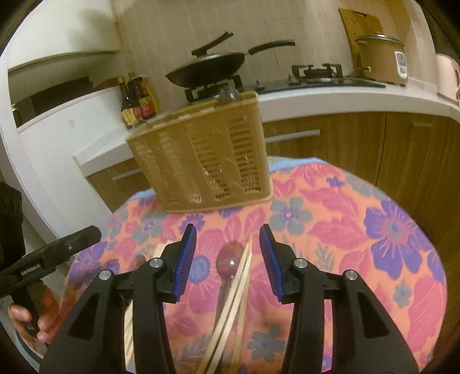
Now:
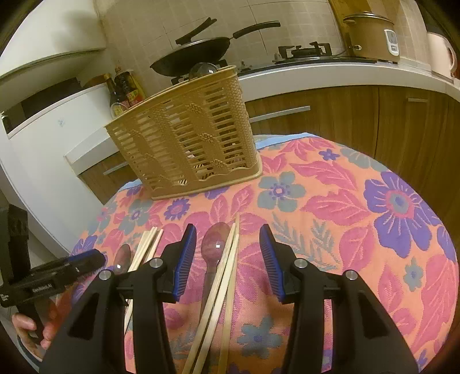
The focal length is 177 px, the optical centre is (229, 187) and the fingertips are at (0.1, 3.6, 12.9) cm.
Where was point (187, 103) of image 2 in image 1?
[211, 128]
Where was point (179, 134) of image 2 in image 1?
[200, 155]
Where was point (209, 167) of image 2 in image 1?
[225, 188]
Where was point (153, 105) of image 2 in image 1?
[177, 126]
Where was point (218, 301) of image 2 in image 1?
[231, 312]
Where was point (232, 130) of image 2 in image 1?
[250, 156]
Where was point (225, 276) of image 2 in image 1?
[239, 290]
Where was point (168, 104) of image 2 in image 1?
[193, 127]
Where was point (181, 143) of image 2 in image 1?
[200, 164]
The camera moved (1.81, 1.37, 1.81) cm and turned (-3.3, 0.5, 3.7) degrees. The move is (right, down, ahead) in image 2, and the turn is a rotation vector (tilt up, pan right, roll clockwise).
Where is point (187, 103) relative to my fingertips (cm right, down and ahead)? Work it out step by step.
In image 1: (211, 128)
Lens distortion: too large to triangulate
Depth by eye ≈ 17.0 cm
Right of the camera ≈ -4.5 cm
Down from the camera ≈ -8.9 cm
From the fingertips = (right, down, depth) - fingertips = (-4.5, -8.9, 17.0) - (0.1, 3.6, 12.9) = (-4.6, -12.5, 4.1) cm
Between the fingers? no
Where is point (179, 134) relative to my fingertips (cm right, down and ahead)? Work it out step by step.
In image 1: (200, 155)
Lens distortion: too large to triangulate
Depth by eye ≈ 19.5 cm
Right of the camera ≈ -5.8 cm
Down from the camera ≈ -6.2 cm
From the fingertips = (right, down, depth) - fingertips = (-5.8, -6.2, 19.5) - (0.1, 3.6, 12.9) = (-5.9, -9.8, 6.6) cm
Between the fingers? no
